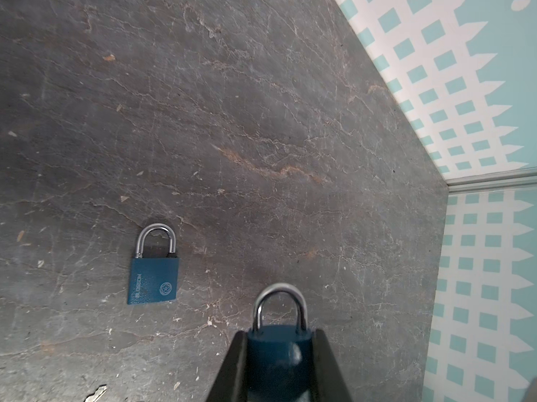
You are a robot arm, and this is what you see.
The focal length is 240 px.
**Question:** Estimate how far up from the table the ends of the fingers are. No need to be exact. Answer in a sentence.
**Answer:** I'd estimate 16 cm.

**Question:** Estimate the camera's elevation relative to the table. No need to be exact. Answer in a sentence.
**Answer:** The camera is at 24 cm.

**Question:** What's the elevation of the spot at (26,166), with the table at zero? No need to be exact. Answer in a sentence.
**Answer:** Its height is 0 cm.

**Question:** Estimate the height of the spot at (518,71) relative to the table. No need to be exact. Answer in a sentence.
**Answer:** It's 17 cm up.

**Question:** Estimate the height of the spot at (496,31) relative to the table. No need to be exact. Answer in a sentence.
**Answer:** It's 16 cm up.

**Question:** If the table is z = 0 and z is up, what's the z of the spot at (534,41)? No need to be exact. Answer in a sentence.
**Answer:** Its height is 20 cm.

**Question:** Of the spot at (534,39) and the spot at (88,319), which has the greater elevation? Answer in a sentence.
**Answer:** It's the spot at (534,39).

